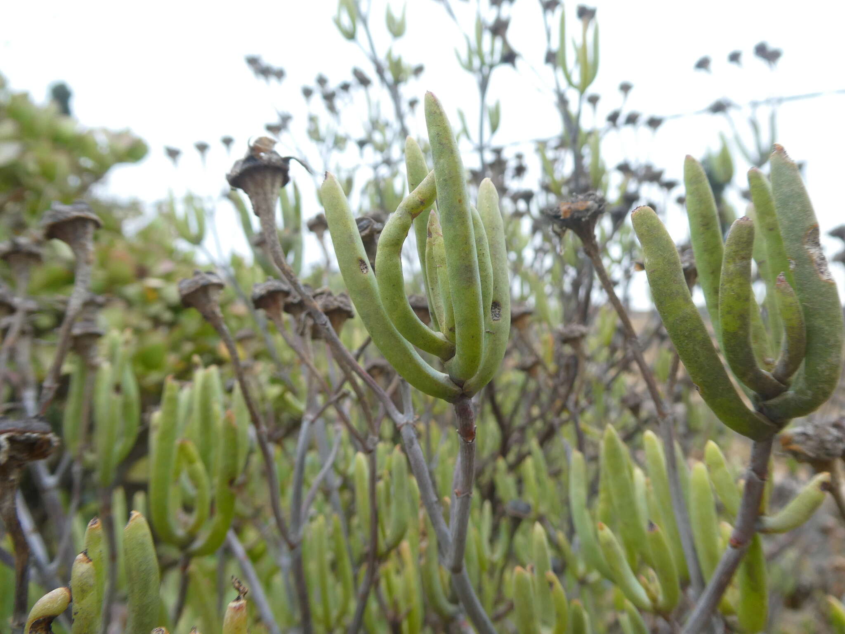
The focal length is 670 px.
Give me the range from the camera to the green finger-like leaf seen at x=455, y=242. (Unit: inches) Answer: 3.7 inches.
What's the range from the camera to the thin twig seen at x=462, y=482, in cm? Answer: 11.7 centimetres.
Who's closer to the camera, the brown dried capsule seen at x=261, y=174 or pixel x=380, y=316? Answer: Pixel x=380, y=316.
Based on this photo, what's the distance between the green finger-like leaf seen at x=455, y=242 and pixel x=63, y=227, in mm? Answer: 144 millimetres.
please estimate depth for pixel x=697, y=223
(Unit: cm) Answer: 11.6 centimetres.
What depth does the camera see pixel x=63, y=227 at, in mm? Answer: 190 millimetres.
